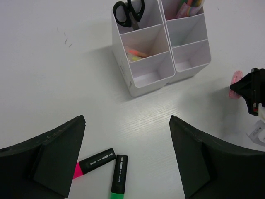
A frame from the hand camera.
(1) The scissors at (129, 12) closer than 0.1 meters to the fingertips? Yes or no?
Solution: no
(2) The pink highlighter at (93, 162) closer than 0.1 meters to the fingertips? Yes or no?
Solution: no
